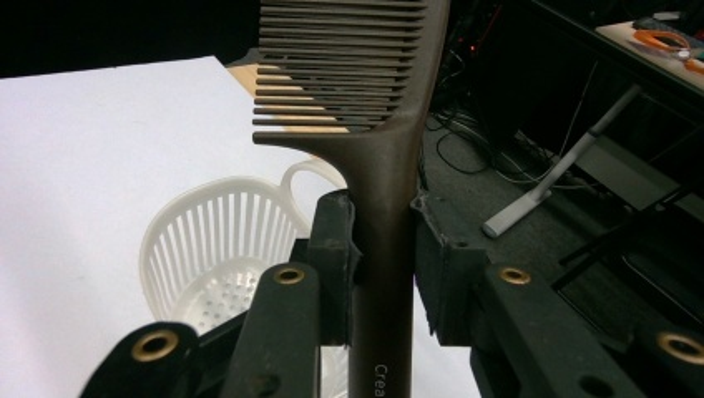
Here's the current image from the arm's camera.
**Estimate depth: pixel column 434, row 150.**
162.3 cm

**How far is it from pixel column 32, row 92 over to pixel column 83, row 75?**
5.2 cm

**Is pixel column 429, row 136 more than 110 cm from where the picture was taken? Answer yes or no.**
Yes

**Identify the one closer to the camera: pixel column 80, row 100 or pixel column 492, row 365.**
Pixel column 492, row 365

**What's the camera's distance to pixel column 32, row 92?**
34.9 cm

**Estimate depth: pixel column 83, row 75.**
38.6 cm

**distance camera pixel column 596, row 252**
93.4 cm

